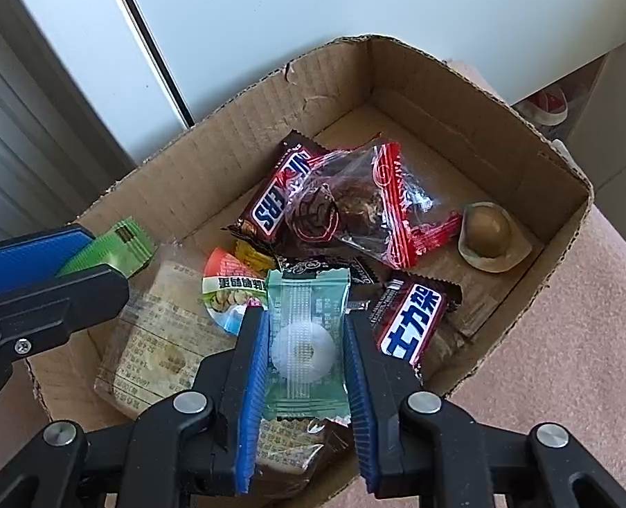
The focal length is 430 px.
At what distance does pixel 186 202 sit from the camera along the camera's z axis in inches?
9.30

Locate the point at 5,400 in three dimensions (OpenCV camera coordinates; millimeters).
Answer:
(-201, 103, 219)

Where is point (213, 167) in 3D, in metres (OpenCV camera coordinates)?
(-0.056, -0.048, 0.233)

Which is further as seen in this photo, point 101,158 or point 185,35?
point 101,158

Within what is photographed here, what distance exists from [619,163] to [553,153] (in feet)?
1.862

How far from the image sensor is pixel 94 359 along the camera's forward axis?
0.221 metres

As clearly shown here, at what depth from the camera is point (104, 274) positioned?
4.57 inches

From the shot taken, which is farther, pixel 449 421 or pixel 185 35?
pixel 185 35

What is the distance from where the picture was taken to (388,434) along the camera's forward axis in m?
0.076

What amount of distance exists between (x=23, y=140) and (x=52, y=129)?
0.031 meters

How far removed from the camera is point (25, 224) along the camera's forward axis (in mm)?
387

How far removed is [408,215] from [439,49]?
0.171 metres

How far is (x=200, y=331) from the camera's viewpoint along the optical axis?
188mm

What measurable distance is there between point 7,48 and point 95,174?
0.550 feet

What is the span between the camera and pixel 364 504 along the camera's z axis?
0.603 feet

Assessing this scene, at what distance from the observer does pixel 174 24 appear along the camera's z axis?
0.181 m

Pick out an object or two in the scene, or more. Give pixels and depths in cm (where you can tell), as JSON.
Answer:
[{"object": "open cardboard box", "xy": [526, 165], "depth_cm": 20.2}, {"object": "teal clear-wrapped round candy", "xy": [305, 351]}, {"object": "green wrapper", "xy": [114, 248], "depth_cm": 13.0}, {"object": "red-edged clear packet", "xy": [367, 199]}, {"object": "small round brown sweet", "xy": [488, 230], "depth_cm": 21.5}]

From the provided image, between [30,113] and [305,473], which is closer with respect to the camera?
[305,473]
